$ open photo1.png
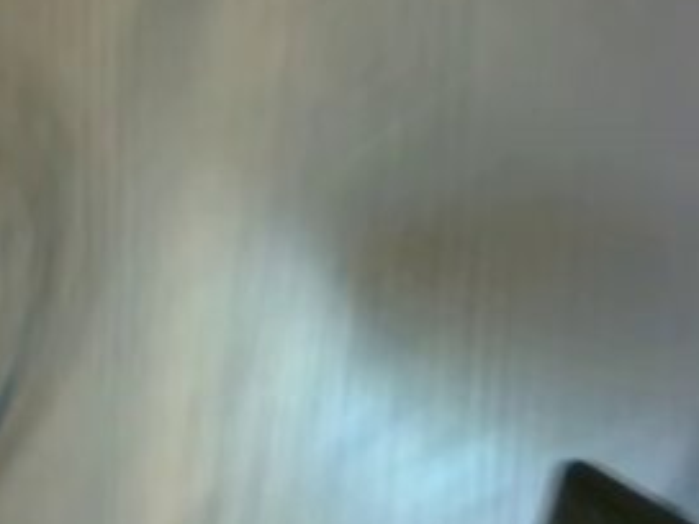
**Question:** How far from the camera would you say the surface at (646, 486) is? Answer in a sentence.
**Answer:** The distance between the camera and the surface at (646, 486) comes out to 8.5 in.

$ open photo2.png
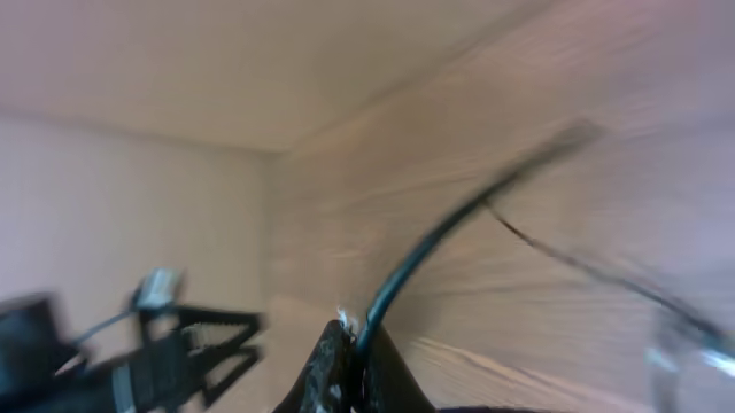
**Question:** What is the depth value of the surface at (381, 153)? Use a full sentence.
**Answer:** The camera is separated from the surface at (381, 153) by 24.0 in.

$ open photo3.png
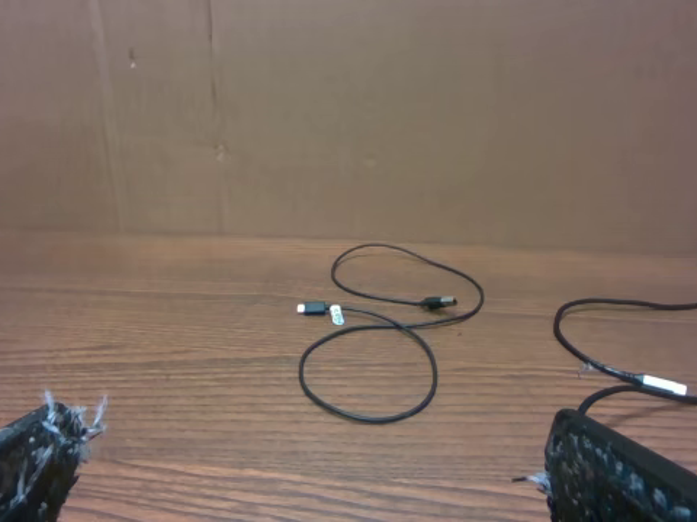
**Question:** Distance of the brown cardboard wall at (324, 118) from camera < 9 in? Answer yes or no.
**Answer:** no

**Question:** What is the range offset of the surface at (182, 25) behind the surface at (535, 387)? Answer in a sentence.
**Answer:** The distance from the camera to the surface at (182, 25) minus the distance to the surface at (535, 387) comes out to 5.7 in.

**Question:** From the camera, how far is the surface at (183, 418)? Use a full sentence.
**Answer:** Relative to the camera, the surface at (183, 418) sits at a depth of 13.2 in.

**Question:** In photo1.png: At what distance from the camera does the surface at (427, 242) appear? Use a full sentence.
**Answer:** The photo places the surface at (427, 242) at a depth of 8.8 in.

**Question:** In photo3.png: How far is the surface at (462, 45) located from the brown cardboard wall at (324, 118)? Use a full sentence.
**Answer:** Measured point to point, the surface at (462, 45) and the brown cardboard wall at (324, 118) are 6.9 in apart.

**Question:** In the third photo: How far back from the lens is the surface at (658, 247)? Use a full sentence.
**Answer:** Measured from the camera, the surface at (658, 247) is 25.0 in away.

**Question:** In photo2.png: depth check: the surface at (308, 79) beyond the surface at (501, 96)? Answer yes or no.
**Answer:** yes

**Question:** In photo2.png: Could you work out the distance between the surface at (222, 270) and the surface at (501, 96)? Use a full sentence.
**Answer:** The actual distance between the surface at (222, 270) and the surface at (501, 96) is close to 31.2 in.

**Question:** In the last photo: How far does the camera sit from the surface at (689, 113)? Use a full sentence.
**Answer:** Along the camera's viewing axis, the surface at (689, 113) is 22.1 in out.

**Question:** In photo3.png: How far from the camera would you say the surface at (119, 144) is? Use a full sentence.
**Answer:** The distance between the lens and the surface at (119, 144) is 23.1 in.

